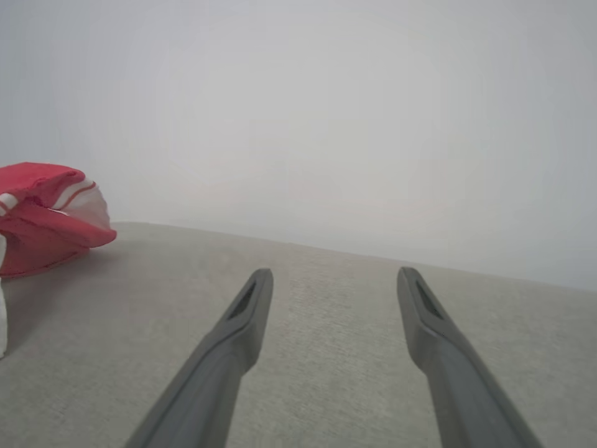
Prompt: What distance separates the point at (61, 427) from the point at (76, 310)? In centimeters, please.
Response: Roughly 13.9 cm.

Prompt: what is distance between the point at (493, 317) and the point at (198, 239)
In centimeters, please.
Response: Roughly 36.8 cm.

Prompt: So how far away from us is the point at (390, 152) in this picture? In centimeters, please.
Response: Roughly 45.5 cm.

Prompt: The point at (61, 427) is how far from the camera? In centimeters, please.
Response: Roughly 21.2 cm.

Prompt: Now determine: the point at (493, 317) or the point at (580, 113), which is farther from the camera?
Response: The point at (580, 113).

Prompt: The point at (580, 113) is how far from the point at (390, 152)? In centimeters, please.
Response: Roughly 23.5 cm.

